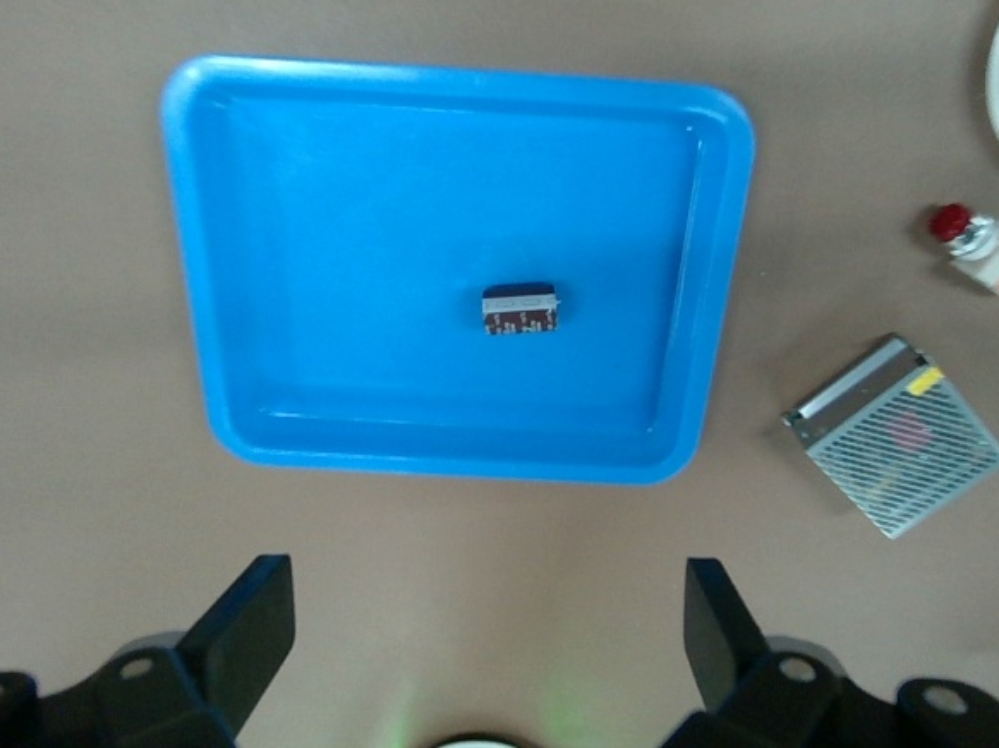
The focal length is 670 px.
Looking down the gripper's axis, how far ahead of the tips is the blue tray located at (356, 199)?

261 millimeters

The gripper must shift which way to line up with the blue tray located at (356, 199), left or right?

Left

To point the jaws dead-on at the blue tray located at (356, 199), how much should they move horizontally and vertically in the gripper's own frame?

99 millimeters left and 129 millimeters up

